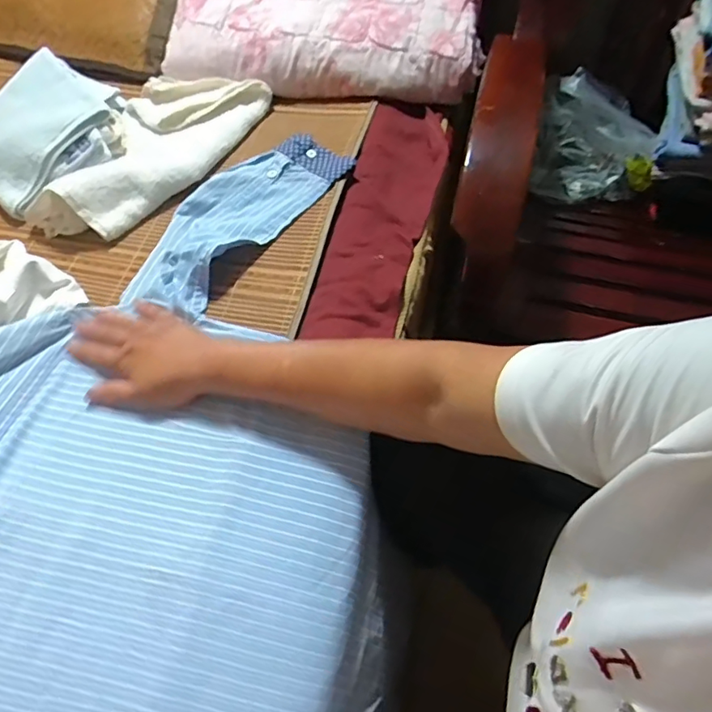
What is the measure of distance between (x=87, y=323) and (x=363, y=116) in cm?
46.2

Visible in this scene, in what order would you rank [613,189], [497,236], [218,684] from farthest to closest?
[613,189] → [497,236] → [218,684]

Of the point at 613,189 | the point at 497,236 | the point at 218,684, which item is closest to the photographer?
the point at 218,684

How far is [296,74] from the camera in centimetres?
77.3

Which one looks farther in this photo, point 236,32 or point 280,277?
point 236,32

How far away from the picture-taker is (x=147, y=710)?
0.386m

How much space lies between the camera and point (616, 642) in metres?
0.282

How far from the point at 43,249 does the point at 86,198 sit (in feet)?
0.283

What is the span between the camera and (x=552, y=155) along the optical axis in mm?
886

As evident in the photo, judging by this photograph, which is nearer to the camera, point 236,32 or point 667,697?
point 667,697

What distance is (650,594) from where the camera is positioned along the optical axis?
11.03 inches

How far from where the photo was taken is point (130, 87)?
82.2 centimetres

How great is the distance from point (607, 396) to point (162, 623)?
1.192 ft

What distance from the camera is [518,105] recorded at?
60.9cm

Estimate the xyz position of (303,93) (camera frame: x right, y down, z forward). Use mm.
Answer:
(-78, -387, 796)

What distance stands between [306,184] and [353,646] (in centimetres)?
51.0

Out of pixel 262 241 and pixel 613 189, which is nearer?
pixel 262 241

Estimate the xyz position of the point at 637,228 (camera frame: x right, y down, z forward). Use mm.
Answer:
(440, -199, 844)

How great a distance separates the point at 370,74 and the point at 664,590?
720 mm

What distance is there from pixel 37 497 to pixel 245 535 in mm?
197

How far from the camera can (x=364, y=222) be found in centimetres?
65.3

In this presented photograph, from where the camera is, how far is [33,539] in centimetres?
46.3

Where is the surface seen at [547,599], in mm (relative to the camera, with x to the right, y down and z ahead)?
(131, 167, 369)
